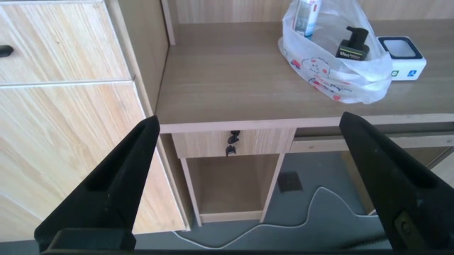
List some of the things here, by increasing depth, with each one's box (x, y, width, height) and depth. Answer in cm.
- light wood cabinet: [0, 1, 131, 84]; 33.8 cm
- white plastic bag: [278, 0, 114, 104]; 46.7 cm
- light wood cabinet: [0, 81, 186, 160]; 48.3 cm
- small white box: [377, 37, 50, 44]; 54.8 cm
- white spray can: [294, 0, 28, 39]; 55.2 cm
- light wood cabinet: [172, 128, 123, 30]; 56.5 cm
- light wood cabinet: [340, 147, 114, 67]; 72.0 cm
- light wood cabinet: [182, 154, 102, 72]; 99.5 cm

